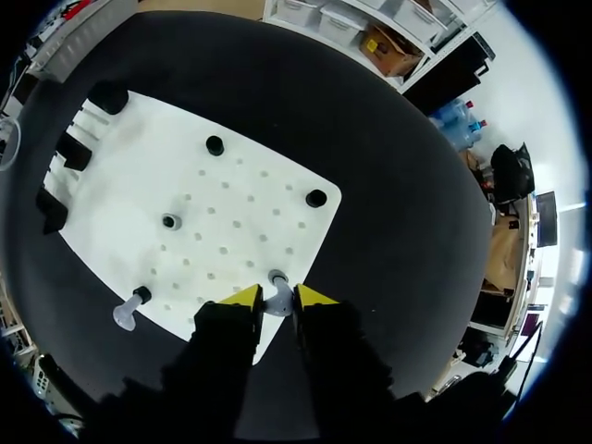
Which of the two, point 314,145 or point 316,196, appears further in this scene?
point 314,145

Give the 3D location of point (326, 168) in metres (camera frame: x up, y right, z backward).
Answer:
(0.038, 0.033, -0.151)

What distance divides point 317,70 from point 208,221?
18.3 centimetres

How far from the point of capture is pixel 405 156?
172 millimetres

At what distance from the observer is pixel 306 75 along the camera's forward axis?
159mm

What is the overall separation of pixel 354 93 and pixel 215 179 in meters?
0.165

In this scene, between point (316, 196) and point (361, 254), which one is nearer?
point (316, 196)

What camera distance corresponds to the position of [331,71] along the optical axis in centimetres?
16.6

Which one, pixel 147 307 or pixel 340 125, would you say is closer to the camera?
pixel 147 307

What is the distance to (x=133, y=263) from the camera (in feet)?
0.359

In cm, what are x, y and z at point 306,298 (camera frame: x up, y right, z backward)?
(-4.1, 1.1, -9.2)

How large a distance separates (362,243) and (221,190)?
116mm

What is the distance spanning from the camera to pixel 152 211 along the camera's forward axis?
0.116m

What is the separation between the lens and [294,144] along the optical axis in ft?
0.486

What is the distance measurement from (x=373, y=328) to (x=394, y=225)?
10.0cm

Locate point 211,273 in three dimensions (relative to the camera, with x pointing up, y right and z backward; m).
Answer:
(-0.039, -0.049, -0.121)

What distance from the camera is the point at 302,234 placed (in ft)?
0.446

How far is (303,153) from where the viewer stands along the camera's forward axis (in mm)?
149

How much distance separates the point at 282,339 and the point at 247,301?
0.249ft

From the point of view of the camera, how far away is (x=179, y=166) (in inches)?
4.87

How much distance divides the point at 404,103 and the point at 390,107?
3.7 centimetres
